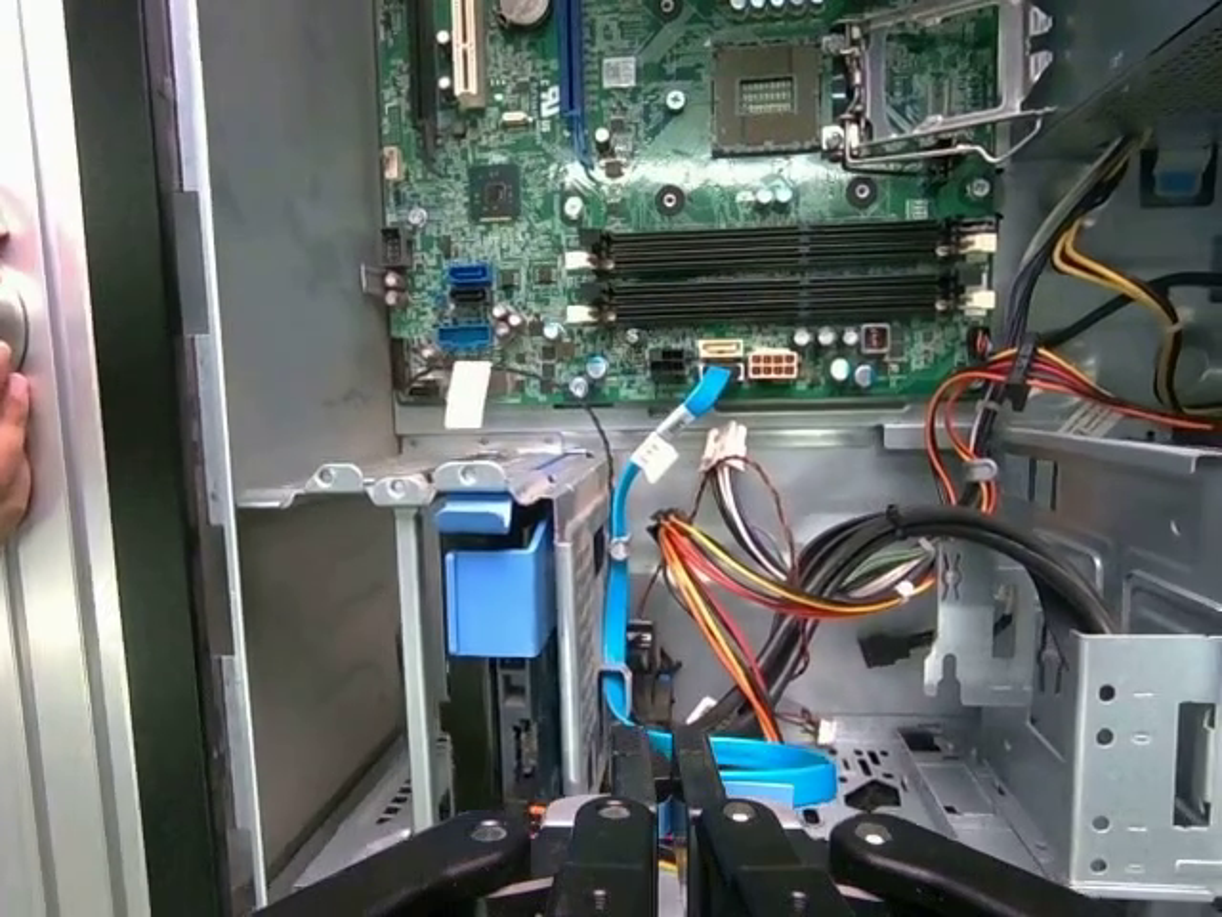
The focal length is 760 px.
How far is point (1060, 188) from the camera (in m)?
0.294
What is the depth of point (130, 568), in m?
0.174
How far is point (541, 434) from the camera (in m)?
0.329
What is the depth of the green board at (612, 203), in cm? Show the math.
Real size: about 24.2 cm
Edge pixels: (386, 203), (991, 203)
Size in the image = 991 - 386 = 605 px
Depth = focal length * real size / size in the image = 760 * 24.2 / 605 = 30.4 cm
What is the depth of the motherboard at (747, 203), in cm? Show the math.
Real size: about 24.3 cm
Edge pixels: (386, 203), (993, 203)
Size in the image = 993 - 386 = 607 px
Depth = focal length * real size / size in the image = 760 * 24.3 / 607 = 30.4 cm
